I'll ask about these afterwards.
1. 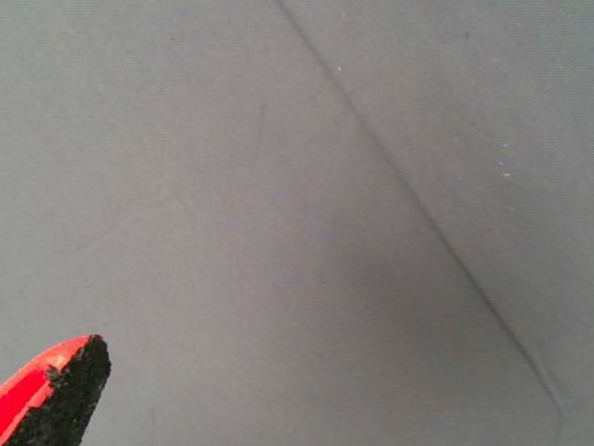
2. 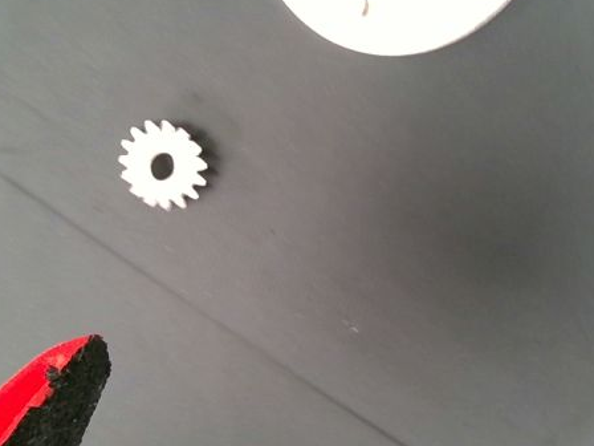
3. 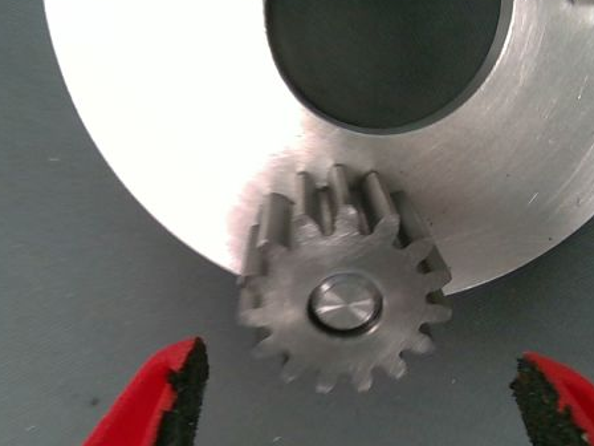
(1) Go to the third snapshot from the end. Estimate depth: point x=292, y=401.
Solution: Roughly 11.3 inches.
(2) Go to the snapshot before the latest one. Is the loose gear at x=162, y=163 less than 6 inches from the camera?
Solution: nope
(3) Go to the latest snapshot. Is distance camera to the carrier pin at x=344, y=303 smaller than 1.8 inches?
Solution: nope
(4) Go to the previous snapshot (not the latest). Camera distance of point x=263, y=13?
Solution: It's about 9.9 inches away.
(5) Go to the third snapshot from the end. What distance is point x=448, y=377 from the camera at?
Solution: I'd say 10.7 inches.
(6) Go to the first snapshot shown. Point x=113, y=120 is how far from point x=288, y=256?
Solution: 4.6 inches
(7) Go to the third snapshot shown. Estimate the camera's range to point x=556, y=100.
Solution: Point x=556, y=100 sits about 4.3 inches away.
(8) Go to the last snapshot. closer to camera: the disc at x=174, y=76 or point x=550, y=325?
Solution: The disc at x=174, y=76.
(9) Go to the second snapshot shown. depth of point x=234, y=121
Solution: The depth is 10.4 inches.
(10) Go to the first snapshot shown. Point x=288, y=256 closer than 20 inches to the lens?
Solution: yep
